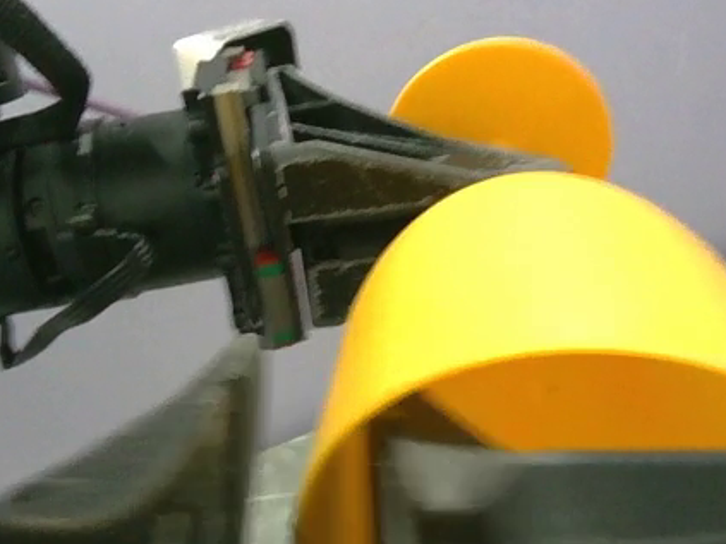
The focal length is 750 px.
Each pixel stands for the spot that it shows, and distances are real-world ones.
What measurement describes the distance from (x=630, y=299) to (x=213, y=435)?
0.058 metres

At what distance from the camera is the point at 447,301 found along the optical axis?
0.110m

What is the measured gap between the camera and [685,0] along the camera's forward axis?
66.1cm

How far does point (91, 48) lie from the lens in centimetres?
50.0

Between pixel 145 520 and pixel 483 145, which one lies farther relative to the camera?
pixel 483 145

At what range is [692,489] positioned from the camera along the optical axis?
0.033 meters

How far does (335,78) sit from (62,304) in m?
0.386

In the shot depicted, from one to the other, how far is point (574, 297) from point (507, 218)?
0.031 meters

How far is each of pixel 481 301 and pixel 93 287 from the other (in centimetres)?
14.7

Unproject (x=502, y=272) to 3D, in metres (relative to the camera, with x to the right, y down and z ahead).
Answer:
(0.021, 0.000, 0.112)

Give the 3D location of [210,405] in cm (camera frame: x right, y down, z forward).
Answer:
(-2.2, 1.9, 10.4)

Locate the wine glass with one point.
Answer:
[560, 306]

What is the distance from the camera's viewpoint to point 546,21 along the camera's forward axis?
0.617 meters

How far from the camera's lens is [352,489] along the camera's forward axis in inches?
4.14

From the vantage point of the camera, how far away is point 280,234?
0.196m

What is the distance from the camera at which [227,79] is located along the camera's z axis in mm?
202

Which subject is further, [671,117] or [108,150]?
[671,117]
